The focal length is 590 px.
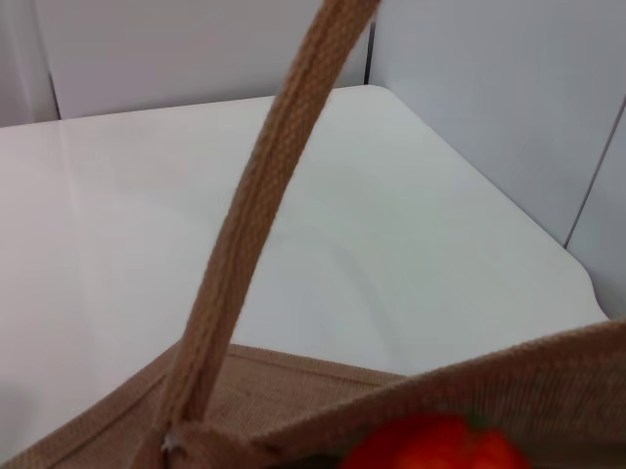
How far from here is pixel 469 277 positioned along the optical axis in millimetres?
464

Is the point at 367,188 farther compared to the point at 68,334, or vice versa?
the point at 367,188

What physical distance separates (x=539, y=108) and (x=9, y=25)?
1.647 feet

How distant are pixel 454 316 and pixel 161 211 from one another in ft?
0.862

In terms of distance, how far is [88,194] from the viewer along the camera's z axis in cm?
53.4

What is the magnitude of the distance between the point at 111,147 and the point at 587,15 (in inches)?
17.53

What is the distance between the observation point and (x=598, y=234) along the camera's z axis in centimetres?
46.0

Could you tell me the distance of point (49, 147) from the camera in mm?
596

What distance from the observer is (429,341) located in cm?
40.7

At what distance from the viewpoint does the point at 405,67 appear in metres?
0.696

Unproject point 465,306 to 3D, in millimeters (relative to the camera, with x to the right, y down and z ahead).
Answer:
(107, 52, 437)

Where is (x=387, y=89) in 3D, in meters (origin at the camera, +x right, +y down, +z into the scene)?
(0.086, -0.184, 0.746)

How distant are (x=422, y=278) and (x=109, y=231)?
0.258m

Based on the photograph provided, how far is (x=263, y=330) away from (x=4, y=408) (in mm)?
161

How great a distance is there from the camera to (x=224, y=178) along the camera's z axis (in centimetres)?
56.1

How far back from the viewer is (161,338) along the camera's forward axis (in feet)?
1.314

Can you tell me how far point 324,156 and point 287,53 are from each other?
0.630ft

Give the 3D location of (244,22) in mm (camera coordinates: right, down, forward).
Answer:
(-86, -242, 678)

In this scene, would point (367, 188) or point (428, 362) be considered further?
point (367, 188)

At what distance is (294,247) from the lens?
1.581 feet

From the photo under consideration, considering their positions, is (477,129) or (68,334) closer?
(68,334)
